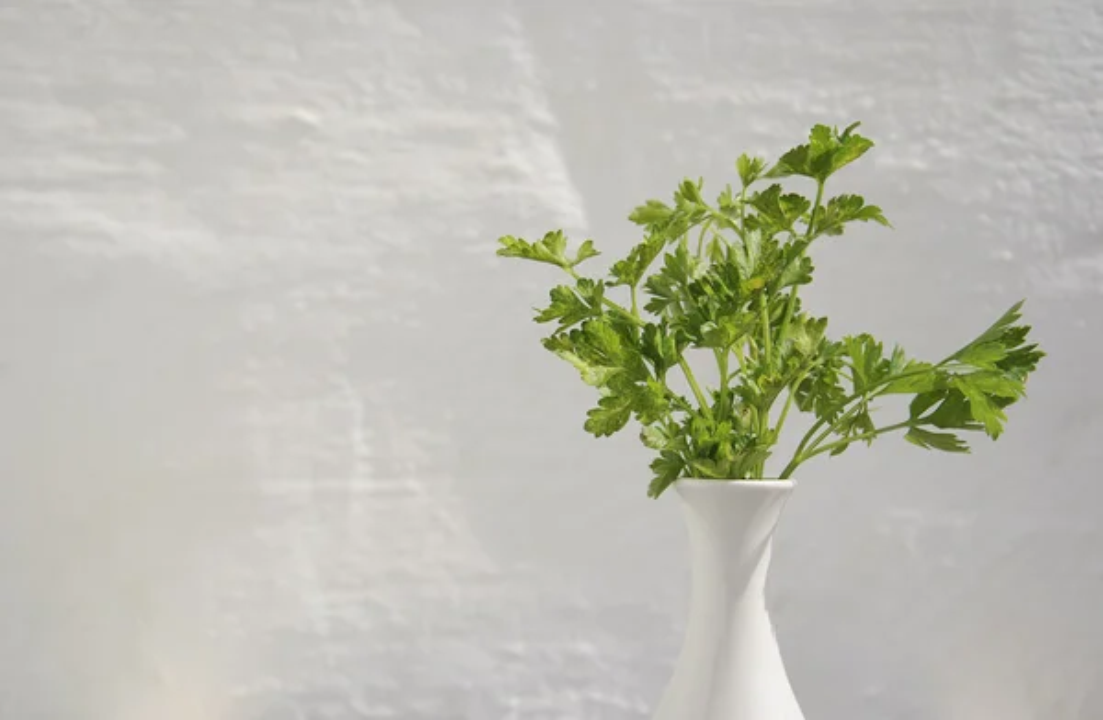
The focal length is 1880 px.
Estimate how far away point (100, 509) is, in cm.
78.4
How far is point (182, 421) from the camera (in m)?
0.788
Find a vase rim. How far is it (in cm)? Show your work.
Pixel: (736, 482)
Edges: (675, 482), (795, 483)
Span in pixels = sqrt((795 - 675)**2 + (483 - 482)**2) = 120 px
True span ~ 3.7 cm
Distance from the camera = focal length * true span / span in pixels = 1880 * 3.7 / 120 = 58.0 cm
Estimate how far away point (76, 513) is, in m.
0.782
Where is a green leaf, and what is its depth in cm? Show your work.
Pixel: (822, 153)
Edges: (765, 175), (866, 138)
Span in pixels = sqrt((866 - 765)**2 + (175 - 138)**2) = 108 px
True span ~ 3.3 cm
Distance from the camera = focal length * true span / span in pixels = 1880 * 3.3 / 108 = 57.4 cm
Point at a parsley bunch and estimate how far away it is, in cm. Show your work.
Pixel: (756, 329)
Edges: (499, 252), (1024, 388)
Span in pixels = sqrt((1024 - 499)**2 + (388 - 252)**2) = 542 px
True span ~ 17.0 cm
Distance from the camera = focal length * true span / span in pixels = 1880 * 17.0 / 542 = 59.0 cm
